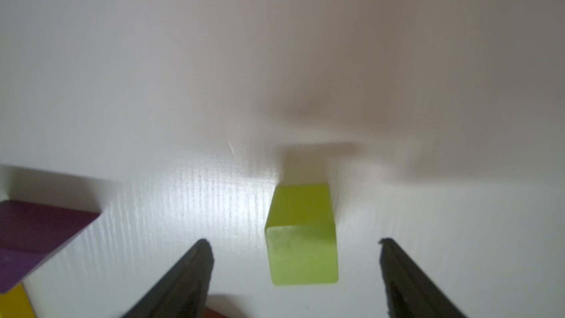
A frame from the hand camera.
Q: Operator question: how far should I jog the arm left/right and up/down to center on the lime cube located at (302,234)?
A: Right: 0.4 cm, up: 0.6 cm
